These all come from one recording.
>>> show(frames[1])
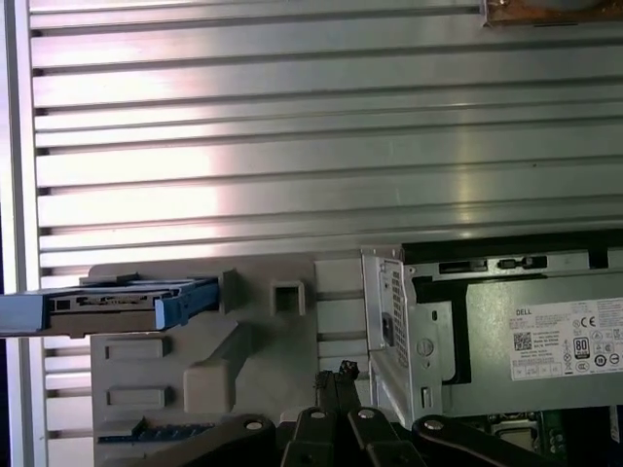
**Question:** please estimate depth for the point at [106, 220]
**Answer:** 14.8 inches.

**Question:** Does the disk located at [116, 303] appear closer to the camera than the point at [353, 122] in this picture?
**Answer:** Yep.

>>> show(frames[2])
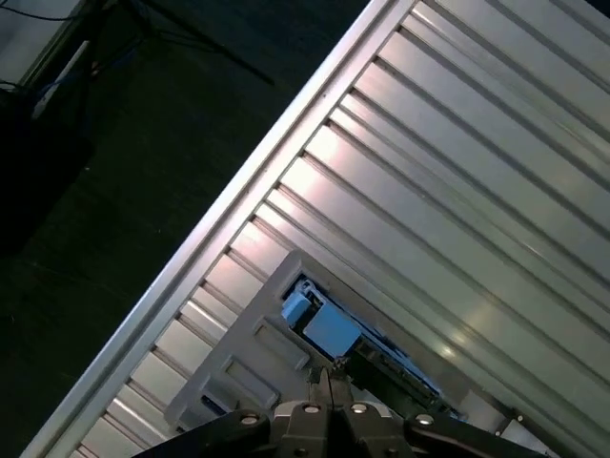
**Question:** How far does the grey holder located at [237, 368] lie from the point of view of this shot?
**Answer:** 13.6 inches.

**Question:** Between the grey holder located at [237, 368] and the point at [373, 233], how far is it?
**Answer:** 7.1 inches.

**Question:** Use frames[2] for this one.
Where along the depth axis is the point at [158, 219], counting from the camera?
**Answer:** 45.8 inches.

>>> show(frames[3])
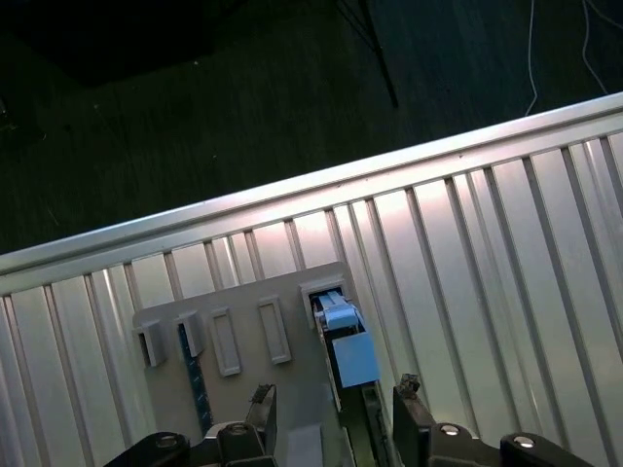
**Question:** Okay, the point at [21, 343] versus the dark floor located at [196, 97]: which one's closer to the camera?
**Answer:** The point at [21, 343].

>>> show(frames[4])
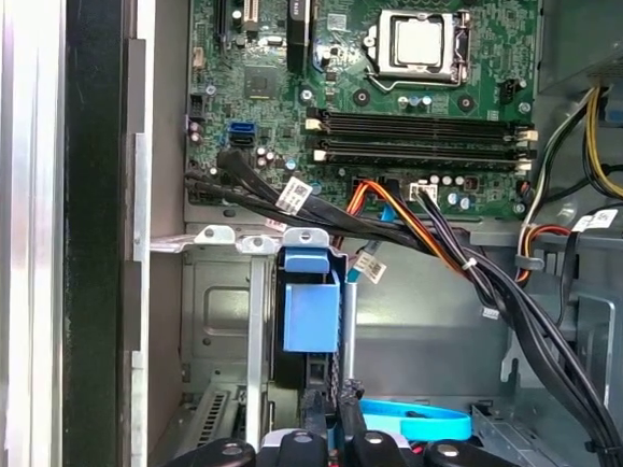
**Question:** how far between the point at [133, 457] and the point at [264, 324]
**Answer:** 2.6 inches.

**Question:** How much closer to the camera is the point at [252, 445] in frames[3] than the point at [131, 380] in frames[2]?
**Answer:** 10.2 inches.

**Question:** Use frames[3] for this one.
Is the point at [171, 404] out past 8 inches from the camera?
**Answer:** Yep.

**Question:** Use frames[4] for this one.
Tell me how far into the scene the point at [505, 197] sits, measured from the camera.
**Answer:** 12.3 inches.

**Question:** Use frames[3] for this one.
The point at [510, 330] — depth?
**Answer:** 14.3 inches.

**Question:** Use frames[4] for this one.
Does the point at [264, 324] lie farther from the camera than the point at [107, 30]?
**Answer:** Yep.

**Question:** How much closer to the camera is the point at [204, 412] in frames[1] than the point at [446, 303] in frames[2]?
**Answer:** 5.4 inches.

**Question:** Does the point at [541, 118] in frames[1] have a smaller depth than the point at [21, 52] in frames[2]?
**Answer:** Yep.

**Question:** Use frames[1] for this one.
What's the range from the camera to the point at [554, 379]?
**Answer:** 8.6 inches.

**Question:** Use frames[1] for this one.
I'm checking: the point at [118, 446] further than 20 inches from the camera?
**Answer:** Nope.

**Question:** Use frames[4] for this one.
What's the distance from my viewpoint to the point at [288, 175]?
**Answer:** 11.8 inches.

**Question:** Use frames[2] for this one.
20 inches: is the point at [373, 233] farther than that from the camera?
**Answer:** Nope.

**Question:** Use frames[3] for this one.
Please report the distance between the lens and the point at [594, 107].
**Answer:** 14.7 inches.

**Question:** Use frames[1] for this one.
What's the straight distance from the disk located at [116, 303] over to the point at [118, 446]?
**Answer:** 8.7 inches.

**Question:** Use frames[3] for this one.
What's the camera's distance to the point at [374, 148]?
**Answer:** 46.2 inches.

